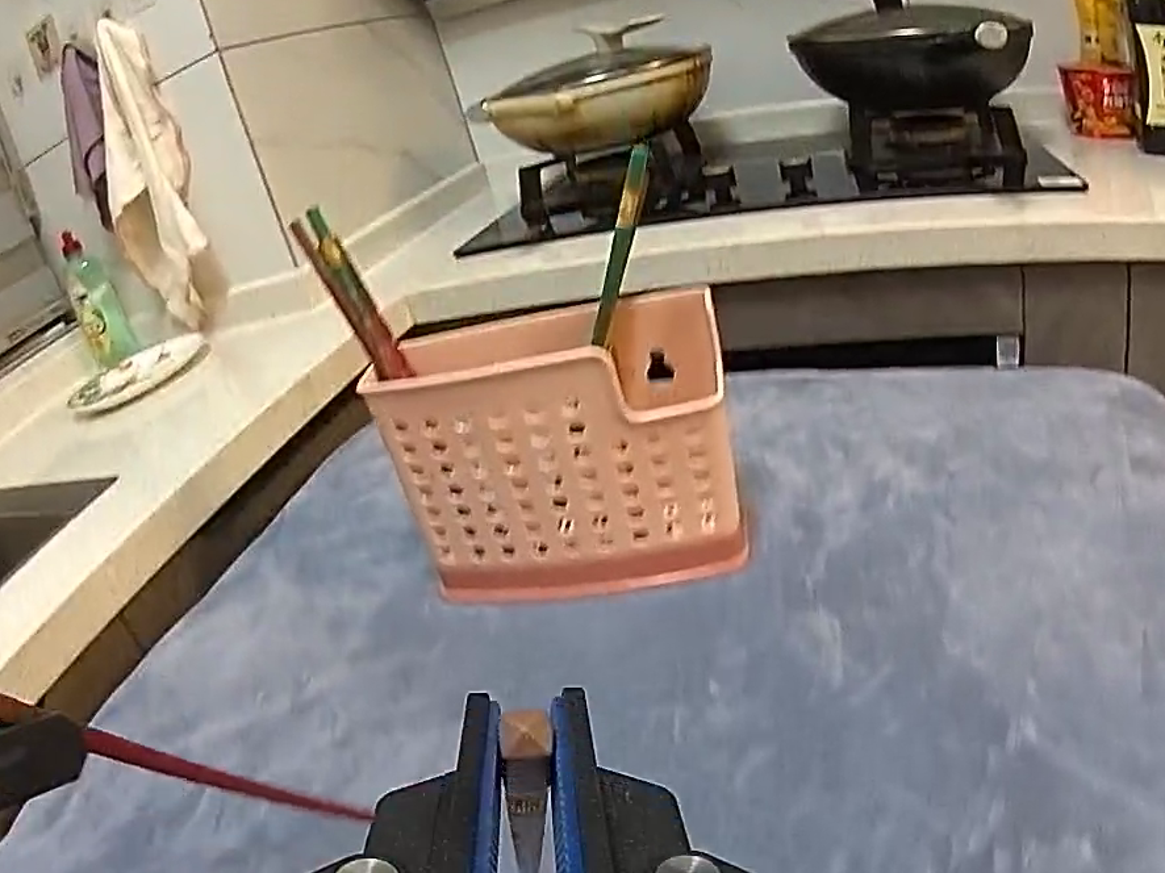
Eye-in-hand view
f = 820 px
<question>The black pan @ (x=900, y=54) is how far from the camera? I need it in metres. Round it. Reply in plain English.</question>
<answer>Looking through the camera, the black pan @ (x=900, y=54) is about 0.73m away.</answer>
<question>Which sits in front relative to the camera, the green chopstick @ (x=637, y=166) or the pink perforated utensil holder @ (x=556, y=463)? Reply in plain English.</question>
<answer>Of the green chopstick @ (x=637, y=166) and the pink perforated utensil holder @ (x=556, y=463), the lower depth value goes to the green chopstick.</answer>
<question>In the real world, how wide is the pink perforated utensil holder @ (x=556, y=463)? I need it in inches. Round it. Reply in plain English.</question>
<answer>In reality, the pink perforated utensil holder @ (x=556, y=463) is 7in wide.</answer>
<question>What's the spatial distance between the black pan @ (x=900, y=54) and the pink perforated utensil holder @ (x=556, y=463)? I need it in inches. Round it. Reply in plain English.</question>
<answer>The actual distance between the black pan @ (x=900, y=54) and the pink perforated utensil holder @ (x=556, y=463) is close to 27in.</answer>
